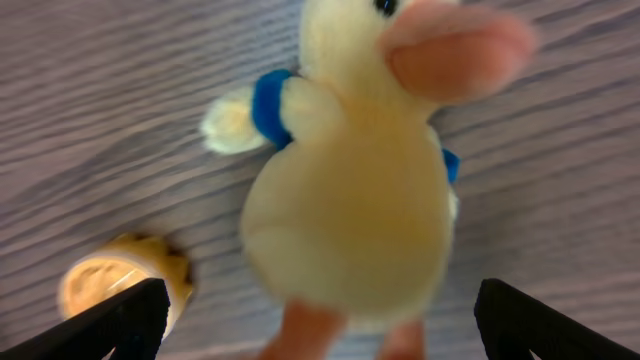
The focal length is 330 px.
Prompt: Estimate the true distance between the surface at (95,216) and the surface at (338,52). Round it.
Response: 14 centimetres

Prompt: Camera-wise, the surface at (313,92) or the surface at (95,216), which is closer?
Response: the surface at (313,92)

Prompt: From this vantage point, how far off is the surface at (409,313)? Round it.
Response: 9 centimetres

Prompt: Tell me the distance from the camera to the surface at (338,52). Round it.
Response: 9 centimetres

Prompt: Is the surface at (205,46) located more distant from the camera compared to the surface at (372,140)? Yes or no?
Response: yes

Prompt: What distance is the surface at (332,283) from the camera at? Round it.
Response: 9 centimetres

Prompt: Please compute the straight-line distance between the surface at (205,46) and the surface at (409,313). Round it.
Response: 12 centimetres

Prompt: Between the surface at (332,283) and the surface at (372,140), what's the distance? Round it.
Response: 4 centimetres

